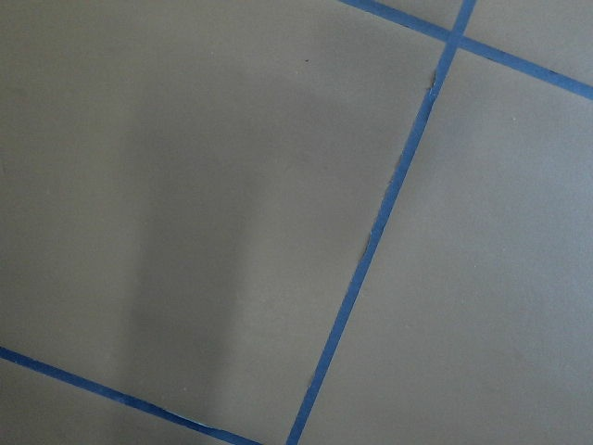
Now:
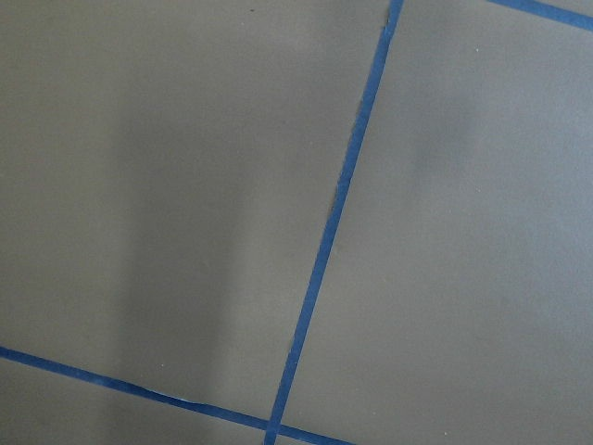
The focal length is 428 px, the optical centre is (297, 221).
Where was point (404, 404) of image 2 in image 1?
out of view
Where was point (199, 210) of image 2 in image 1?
[236, 244]
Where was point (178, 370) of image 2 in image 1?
[199, 395]
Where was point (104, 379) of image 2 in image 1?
[125, 398]
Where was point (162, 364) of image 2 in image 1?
[184, 388]
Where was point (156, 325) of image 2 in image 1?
[182, 350]
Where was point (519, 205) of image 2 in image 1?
[540, 266]
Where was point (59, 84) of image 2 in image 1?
[114, 111]
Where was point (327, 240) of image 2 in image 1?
[355, 283]
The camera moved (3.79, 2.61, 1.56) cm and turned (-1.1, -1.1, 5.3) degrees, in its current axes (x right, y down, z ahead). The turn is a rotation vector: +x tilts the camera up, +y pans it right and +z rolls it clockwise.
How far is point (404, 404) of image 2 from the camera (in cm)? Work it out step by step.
Same point in image 1: out of view, so can't triangulate
Depth: about 37.7 cm
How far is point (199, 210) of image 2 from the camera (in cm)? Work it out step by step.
Same point in image 1: (236, 244)
Lens distortion: small
With the camera's turn undone = (236, 244) rotated by (1.1, 1.1, -5.3) degrees = (246, 241)
Disparity in x = 246 - 199 = 47 px
Pixels from centre = 246 - 297 = -51 px
Depth = (focal length * move right - pixels from centre * move ahead) / disparity = (428 * 3.79 - (-51) * 1.56) / 47 = (1622.12 - (-79.56)) / 47 = 1701.68 / 47 = 36.2 cm
